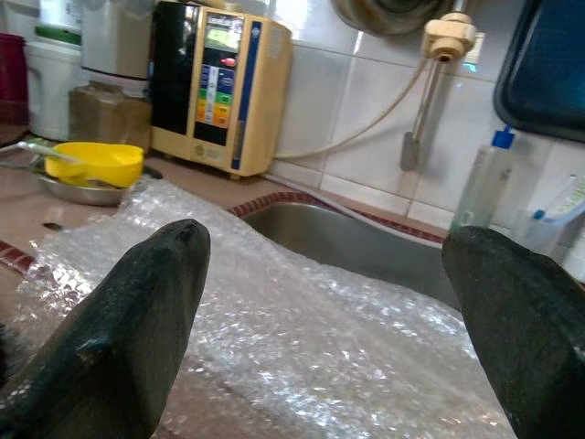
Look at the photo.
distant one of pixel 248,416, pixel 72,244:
pixel 72,244
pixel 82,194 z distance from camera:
449 mm
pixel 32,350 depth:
295 mm
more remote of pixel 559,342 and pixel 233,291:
pixel 233,291
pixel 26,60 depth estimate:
731 mm
